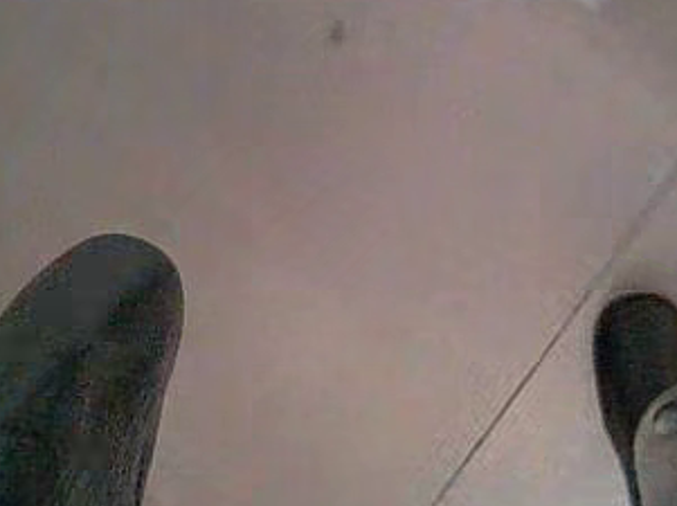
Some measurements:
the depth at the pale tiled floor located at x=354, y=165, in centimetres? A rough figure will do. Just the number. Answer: 64
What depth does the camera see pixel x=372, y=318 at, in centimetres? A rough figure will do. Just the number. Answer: 64
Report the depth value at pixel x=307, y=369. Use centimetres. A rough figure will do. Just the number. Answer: 66
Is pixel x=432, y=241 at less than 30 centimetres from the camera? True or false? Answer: false
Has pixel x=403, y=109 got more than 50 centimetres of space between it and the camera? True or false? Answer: true
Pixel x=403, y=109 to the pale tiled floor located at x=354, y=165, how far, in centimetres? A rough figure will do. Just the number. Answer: 5
